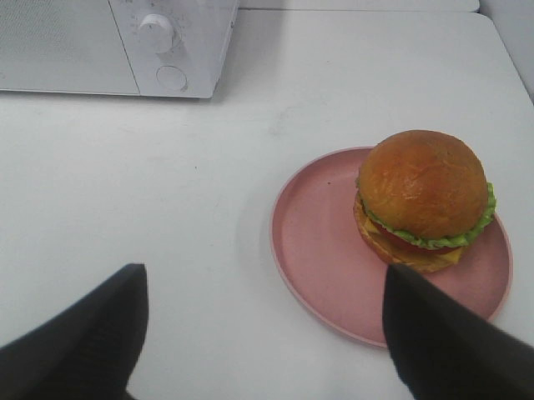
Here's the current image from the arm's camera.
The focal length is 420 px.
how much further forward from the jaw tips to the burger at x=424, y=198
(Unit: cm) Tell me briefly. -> 19.8 centimeters along the approach axis.
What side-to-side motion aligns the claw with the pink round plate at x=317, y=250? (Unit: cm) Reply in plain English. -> Roughly 5.3 centimeters to the right for the pink round plate at x=317, y=250.
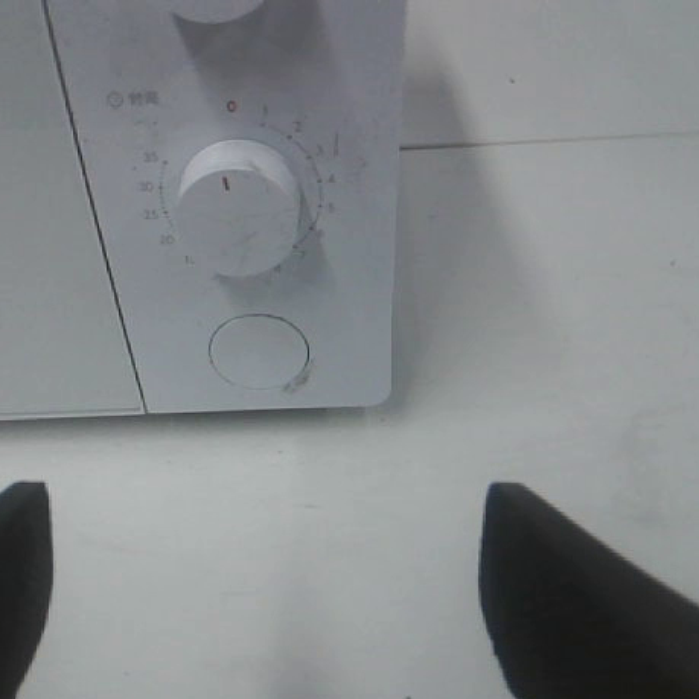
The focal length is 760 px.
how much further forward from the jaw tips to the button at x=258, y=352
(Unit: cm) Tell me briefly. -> 14.7 centimeters along the approach axis.
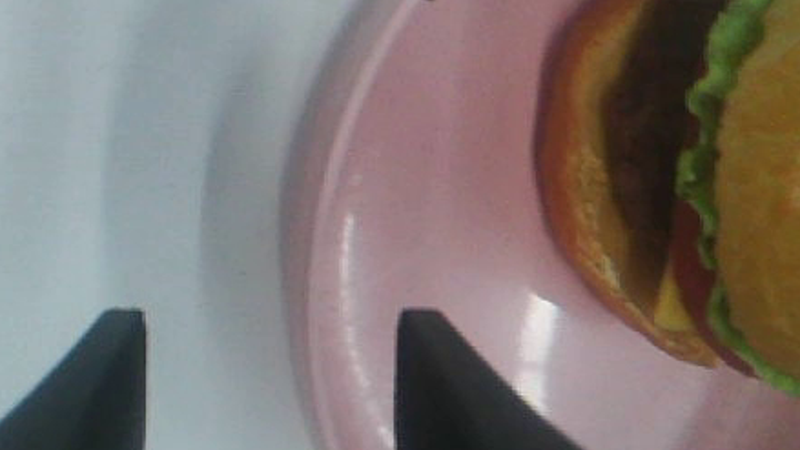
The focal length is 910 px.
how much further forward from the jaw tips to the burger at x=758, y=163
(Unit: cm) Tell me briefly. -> 6.3 centimeters along the approach axis.
